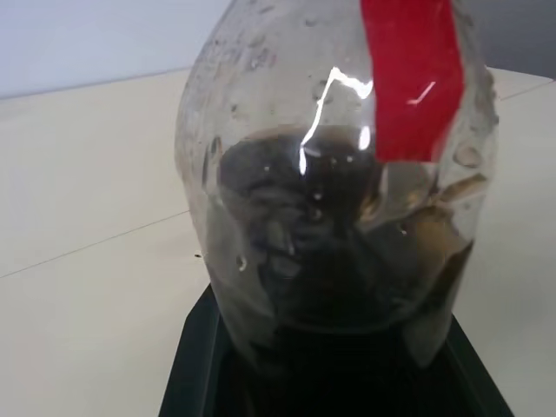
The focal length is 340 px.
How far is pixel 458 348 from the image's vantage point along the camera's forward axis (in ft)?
0.217

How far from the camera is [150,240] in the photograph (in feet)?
0.658

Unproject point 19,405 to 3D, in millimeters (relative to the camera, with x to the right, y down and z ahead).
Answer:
(-94, 71, 124)

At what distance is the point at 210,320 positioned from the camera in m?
0.067

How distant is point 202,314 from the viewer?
69 millimetres

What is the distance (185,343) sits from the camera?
6.3 centimetres

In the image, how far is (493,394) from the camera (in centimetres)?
6.0

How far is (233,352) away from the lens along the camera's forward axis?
6.3 cm

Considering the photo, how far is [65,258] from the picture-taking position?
0.191 m

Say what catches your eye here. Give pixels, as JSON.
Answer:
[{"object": "bottle", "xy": [334, 200]}]
